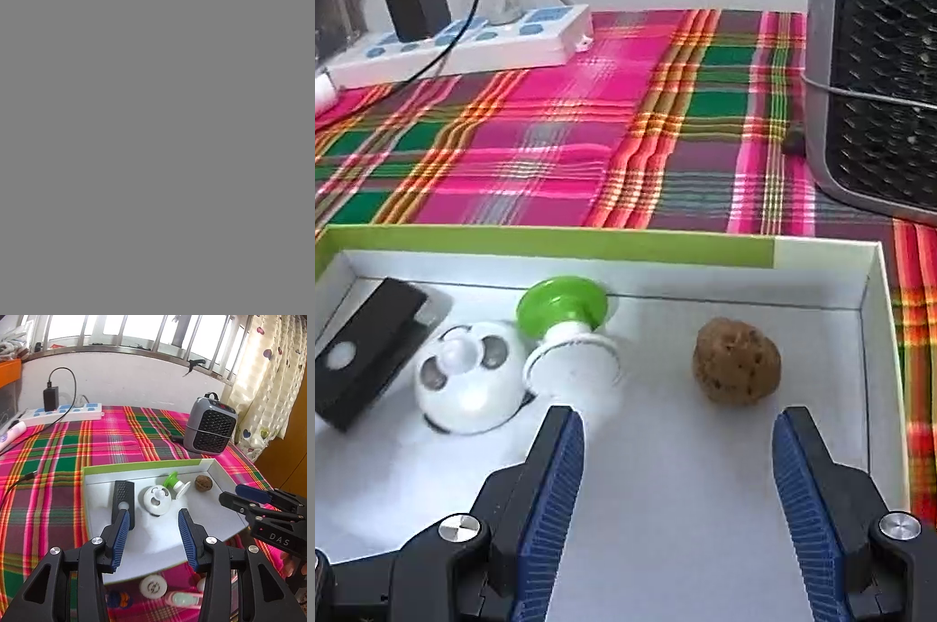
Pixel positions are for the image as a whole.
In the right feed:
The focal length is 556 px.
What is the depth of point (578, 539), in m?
0.156
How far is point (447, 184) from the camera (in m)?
0.294
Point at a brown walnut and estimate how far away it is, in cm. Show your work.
Location: (736, 362)
Opposite edges: (693, 355), (781, 374)
Apparent size = sqrt((781 - 693)^2 + (374 - 355)^2) = 90 px
Physical size ≈ 2.9 cm
Distance from the camera = focal length * physical size / apparent size = 556 * 2.9 / 90 = 17.9 cm
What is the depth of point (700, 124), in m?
0.313
